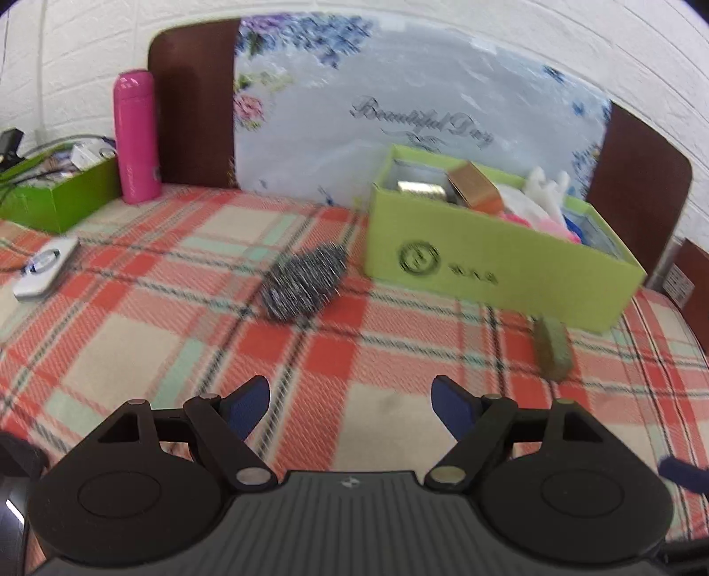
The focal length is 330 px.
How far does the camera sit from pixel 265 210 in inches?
15.06

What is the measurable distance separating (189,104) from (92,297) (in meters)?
0.305

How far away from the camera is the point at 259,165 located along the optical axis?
41.2 centimetres

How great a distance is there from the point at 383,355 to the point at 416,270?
0.290 feet

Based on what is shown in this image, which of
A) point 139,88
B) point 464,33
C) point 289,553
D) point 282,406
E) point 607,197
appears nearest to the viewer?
point 289,553

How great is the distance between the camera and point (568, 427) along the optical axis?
7.8 centimetres

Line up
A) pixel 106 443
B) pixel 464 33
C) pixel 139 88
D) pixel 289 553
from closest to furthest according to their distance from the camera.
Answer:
1. pixel 289 553
2. pixel 106 443
3. pixel 464 33
4. pixel 139 88

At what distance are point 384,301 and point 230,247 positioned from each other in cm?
16.3

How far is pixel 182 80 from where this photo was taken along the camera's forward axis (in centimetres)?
34.4

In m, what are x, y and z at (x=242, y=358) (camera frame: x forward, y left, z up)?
(0.219, 0.075, -0.041)

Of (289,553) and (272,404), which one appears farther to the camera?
(272,404)

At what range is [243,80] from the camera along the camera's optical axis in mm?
335

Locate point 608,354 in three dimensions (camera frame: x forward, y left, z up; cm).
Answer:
(26.2, -27.0, -5.7)

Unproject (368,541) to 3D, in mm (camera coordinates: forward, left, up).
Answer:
(43, -3, -39)

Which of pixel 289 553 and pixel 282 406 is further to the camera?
pixel 282 406

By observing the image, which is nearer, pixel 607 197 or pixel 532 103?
pixel 532 103

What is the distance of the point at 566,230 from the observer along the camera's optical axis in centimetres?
25.8

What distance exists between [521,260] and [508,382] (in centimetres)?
10.3

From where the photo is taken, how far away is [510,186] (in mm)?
354

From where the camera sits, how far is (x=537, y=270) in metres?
0.253

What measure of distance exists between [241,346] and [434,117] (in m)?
0.326

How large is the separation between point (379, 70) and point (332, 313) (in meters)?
0.285

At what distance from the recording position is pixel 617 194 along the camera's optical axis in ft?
1.092
